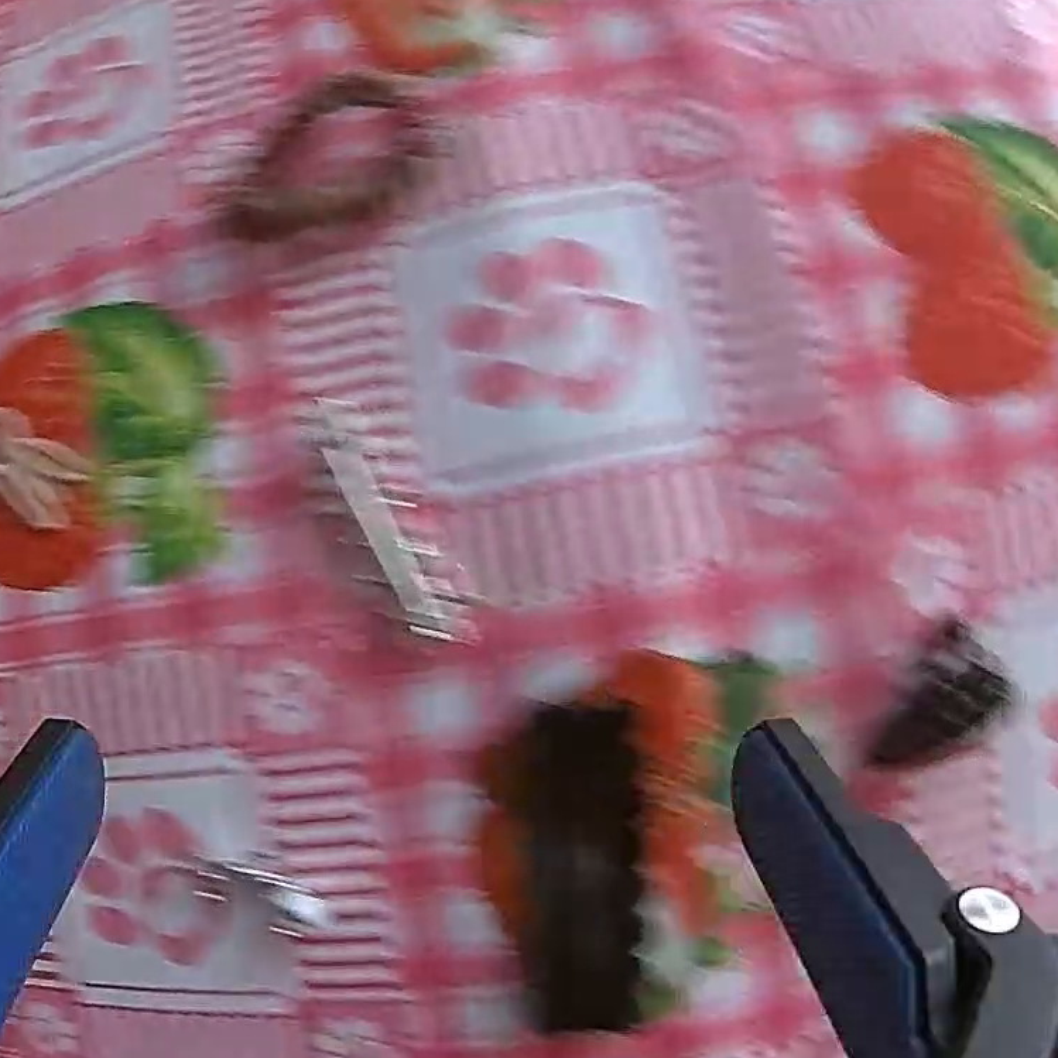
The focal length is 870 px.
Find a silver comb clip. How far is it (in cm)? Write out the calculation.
Location: (362, 512)
Opposite edges: (305, 420), (446, 642)
Size in the image = √((446 - 305)² + (642 - 420)²) = 263 px
Real size ≈ 6.5 cm
Depth = focal length × real size / size in the image = 870 × 6.5 / 263 = 21.5 cm
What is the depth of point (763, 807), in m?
0.100
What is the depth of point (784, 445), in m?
0.189
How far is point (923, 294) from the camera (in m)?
0.186
